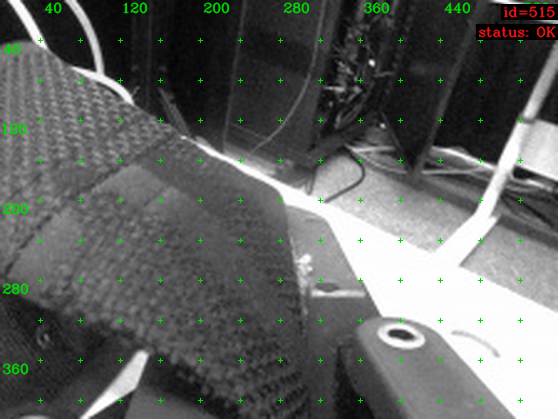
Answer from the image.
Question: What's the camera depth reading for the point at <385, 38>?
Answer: Approximately 2.09 m.

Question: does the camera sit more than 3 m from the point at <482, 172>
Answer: Nope.

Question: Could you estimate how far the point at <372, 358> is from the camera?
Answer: Approximately 0.07 m.

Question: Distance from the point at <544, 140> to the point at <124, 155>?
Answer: Approximately 1.78 m.

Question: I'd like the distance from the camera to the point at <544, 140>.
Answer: Approximately 1.66 m.

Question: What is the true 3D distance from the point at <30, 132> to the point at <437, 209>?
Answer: Approximately 1.98 m.

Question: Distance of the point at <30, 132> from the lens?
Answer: Approximately 0.07 m.

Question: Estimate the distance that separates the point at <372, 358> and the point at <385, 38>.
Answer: Approximately 2.16 m.

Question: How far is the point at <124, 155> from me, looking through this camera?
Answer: Approximately 0.07 m.

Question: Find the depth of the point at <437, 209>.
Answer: Approximately 1.96 m.

